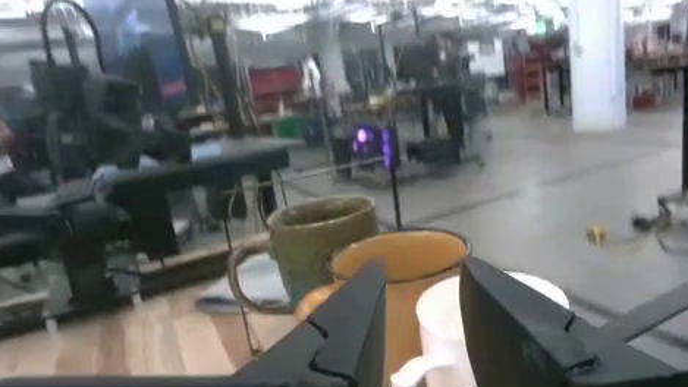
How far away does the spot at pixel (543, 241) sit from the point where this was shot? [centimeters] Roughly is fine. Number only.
295
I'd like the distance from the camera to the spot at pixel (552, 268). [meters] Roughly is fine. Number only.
2.55
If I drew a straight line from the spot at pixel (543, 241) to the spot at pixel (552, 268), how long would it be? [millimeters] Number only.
433
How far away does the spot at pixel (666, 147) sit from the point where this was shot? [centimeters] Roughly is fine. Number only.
474
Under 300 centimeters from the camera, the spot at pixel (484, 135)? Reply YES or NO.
NO
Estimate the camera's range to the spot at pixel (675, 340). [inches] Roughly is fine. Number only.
72
